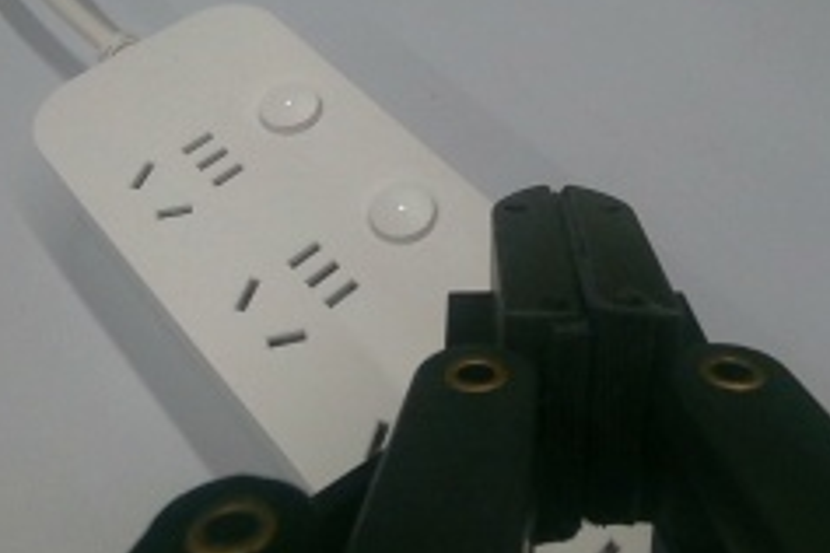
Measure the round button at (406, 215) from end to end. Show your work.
Actual size ≈ 1.4 cm
Endpoints: (369, 215), (436, 215)
Size in the image = 436 - 369 = 67 px
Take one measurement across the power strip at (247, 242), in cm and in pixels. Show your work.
Actual size ≈ 6.5 cm
Endpoints: (168, 313), (388, 118)
Size in the image = √((388 - 168)² + (313 - 118)²) = 294 px
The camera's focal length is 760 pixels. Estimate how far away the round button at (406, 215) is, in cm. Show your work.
Distance = focal length · actual size / size in the image = 760 · 1.4 / 67 = 15.9 cm
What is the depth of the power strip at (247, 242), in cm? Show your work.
Distance = focal length · actual size / size in the image = 760 · 6.5 / 294 = 16.8 cm
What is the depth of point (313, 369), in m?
0.144
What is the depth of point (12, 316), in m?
0.184
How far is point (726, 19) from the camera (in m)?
0.247
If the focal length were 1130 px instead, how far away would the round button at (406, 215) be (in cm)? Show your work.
Distance = focal length · actual size / size in the image = 1130 · 1.4 / 67 = 23.6 cm
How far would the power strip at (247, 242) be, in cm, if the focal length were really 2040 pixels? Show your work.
Distance = focal length · actual size / size in the image = 2040 · 6.5 / 294 = 45.1 cm
